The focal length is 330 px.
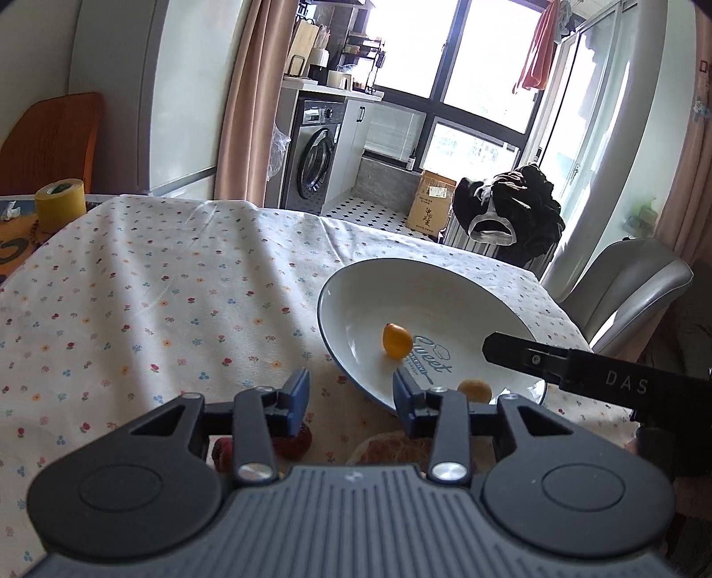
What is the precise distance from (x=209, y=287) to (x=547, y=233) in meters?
1.118

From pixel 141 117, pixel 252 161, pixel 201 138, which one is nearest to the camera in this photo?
pixel 141 117

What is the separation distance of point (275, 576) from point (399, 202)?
2815mm

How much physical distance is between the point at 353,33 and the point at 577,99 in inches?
71.80

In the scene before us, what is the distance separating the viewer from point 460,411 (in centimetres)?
8.5

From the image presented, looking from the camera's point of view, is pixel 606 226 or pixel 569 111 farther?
pixel 569 111

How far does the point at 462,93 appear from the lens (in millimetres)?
2179

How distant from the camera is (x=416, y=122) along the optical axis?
8.052 ft

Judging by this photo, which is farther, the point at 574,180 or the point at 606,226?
the point at 574,180

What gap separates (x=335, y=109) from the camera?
172.4cm

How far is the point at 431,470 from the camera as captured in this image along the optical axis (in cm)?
6.0

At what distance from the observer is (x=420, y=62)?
2180 mm

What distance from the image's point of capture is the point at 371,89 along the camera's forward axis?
230.9cm

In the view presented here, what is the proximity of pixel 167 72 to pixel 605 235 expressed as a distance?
1573 millimetres

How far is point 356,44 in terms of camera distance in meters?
2.143

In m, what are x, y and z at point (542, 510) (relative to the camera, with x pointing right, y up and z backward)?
(0.034, -0.039, -0.043)

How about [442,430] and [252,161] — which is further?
[252,161]

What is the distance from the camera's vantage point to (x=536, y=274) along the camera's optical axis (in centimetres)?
120.9

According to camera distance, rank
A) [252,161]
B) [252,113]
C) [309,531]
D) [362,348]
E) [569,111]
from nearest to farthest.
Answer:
[309,531] < [362,348] < [252,113] < [252,161] < [569,111]

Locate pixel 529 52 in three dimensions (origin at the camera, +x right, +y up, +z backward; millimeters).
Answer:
(1126, 1546, -1435)

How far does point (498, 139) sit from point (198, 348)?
8.991ft

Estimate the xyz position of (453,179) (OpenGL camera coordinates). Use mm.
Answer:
(852, 984, -2567)

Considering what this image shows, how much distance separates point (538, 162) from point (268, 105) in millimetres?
1697
